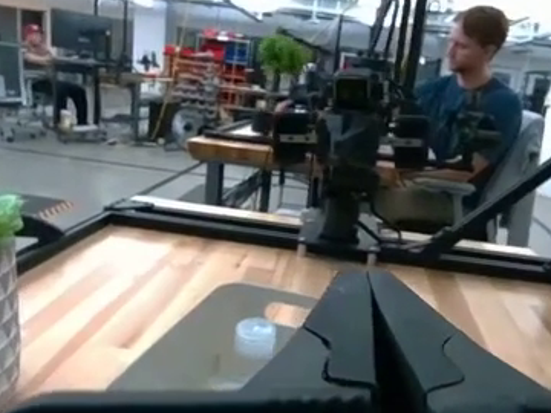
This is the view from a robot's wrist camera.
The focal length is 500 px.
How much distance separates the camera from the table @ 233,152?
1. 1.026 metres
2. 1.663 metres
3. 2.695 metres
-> 2.
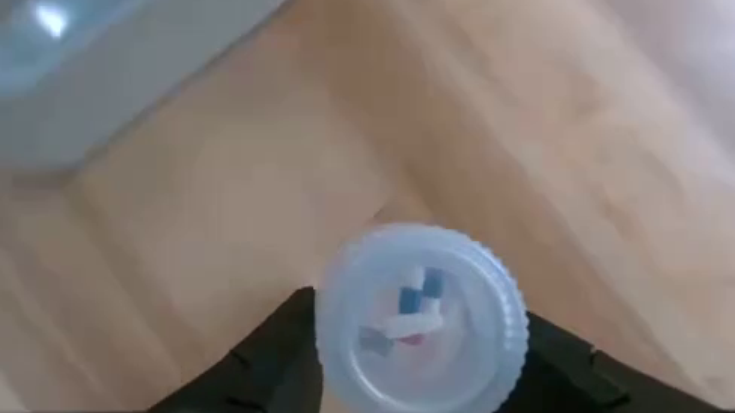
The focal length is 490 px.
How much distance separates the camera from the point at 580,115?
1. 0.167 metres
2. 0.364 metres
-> 1.
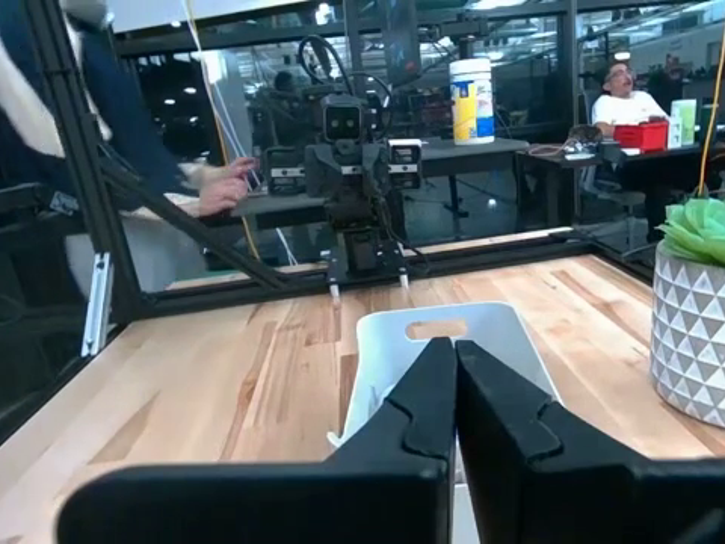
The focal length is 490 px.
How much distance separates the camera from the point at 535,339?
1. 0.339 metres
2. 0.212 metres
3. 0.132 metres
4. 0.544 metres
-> 4.
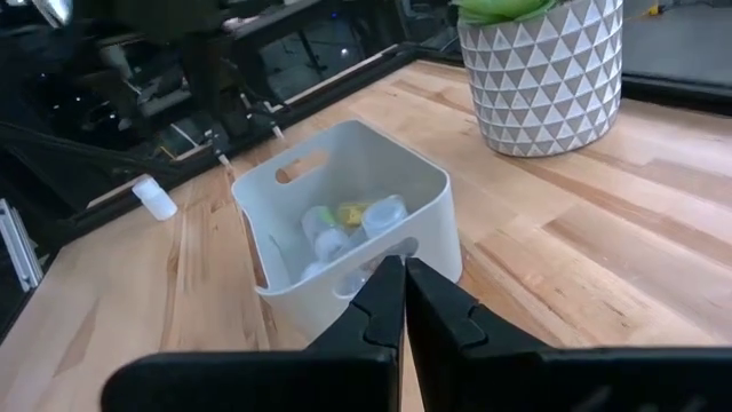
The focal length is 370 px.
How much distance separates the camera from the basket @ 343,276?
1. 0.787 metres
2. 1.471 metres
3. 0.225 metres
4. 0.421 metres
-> 3.
